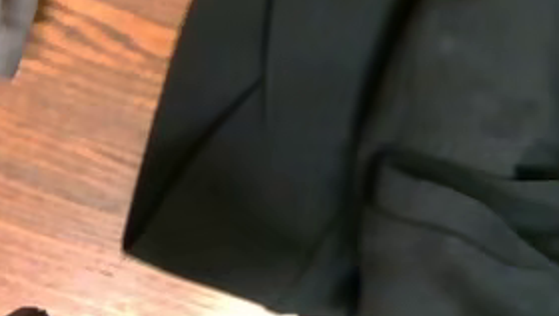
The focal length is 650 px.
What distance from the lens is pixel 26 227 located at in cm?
26.7

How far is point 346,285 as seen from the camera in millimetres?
258

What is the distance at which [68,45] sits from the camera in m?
0.245

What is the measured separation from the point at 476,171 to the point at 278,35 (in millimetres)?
87

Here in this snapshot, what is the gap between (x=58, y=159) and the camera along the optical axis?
0.258 m

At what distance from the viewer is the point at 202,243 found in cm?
26.1

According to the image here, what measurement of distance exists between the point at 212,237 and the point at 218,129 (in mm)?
44

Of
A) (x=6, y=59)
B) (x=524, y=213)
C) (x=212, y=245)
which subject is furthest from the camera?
(x=212, y=245)

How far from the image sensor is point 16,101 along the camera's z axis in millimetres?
252

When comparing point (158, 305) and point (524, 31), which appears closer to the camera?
point (524, 31)

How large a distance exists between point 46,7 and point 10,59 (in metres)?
0.033

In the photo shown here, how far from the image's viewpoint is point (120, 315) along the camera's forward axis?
0.907ft

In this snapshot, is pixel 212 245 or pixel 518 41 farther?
pixel 212 245

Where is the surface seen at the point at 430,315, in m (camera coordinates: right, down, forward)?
(0.057, 0.059, 0.246)

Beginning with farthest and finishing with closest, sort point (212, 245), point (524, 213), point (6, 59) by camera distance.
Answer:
1. point (212, 245)
2. point (524, 213)
3. point (6, 59)

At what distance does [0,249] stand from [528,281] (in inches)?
8.20

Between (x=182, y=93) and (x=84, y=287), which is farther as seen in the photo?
(x=84, y=287)

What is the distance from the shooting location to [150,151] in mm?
254

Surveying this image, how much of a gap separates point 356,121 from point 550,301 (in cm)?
10.0

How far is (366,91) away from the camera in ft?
0.782

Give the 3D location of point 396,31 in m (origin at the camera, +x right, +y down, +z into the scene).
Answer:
(0.042, -0.046, 0.232)

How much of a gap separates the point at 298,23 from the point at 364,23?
0.024 meters

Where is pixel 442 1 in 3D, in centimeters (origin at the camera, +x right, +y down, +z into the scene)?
(5.6, -5.4, 22.0)
